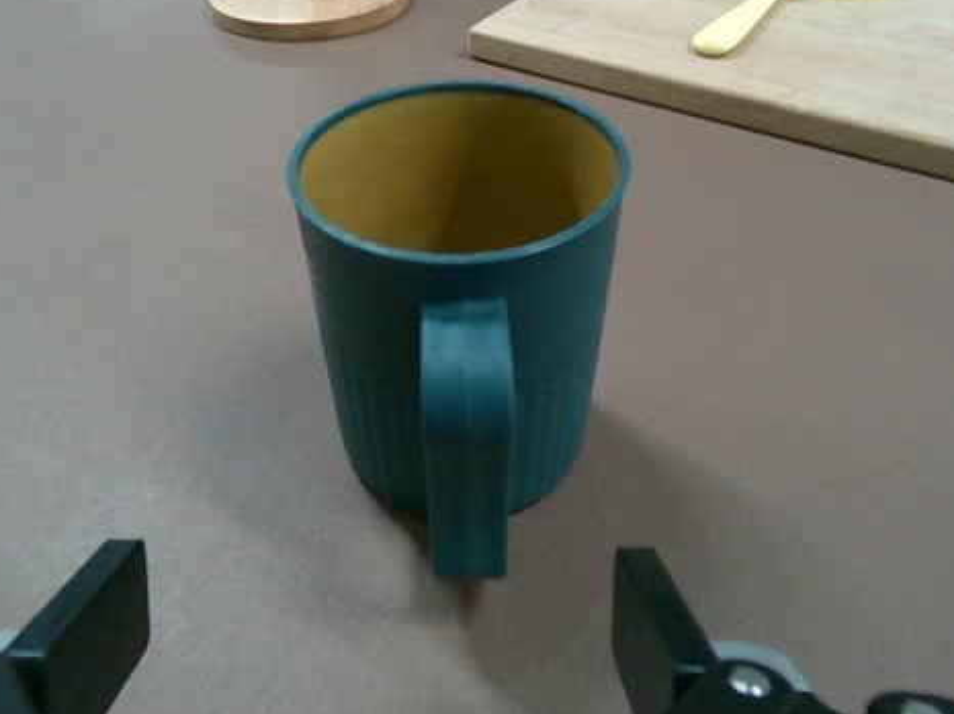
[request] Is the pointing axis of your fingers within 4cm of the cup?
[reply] No
